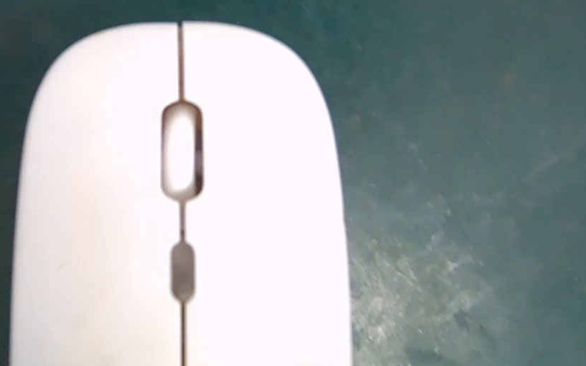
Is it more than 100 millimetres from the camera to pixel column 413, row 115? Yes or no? yes
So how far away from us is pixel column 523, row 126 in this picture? 233 millimetres
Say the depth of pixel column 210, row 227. 78 millimetres
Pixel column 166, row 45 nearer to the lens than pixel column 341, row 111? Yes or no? yes
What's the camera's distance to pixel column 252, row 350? 79 millimetres
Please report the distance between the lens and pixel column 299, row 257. 83 millimetres
